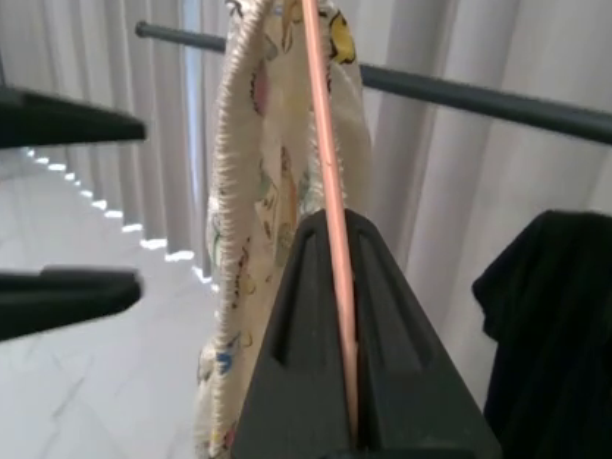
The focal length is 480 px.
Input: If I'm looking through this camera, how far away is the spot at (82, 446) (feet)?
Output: Approx. 4.2 feet
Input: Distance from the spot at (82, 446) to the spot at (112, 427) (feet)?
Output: Approx. 0.3 feet
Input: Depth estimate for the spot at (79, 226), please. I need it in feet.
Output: Approx. 7.7 feet
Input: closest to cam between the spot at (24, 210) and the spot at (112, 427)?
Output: The spot at (112, 427)
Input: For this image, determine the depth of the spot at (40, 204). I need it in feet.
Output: Approx. 8.3 feet
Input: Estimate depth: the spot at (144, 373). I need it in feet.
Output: Approx. 5.0 feet
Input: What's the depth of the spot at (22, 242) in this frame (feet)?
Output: Approx. 7.2 feet
